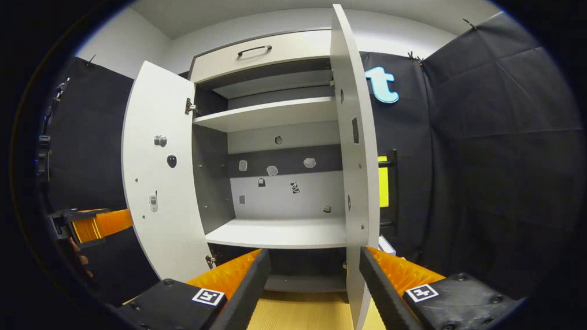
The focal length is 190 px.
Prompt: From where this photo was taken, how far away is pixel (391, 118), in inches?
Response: 30.6 inches

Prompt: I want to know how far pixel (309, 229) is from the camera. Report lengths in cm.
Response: 57.7 centimetres

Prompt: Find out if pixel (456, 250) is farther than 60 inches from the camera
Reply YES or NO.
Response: NO

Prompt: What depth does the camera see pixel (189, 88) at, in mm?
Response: 494 millimetres

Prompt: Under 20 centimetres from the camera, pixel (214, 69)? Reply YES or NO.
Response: NO

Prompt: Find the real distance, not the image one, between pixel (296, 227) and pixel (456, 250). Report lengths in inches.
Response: 33.4 inches

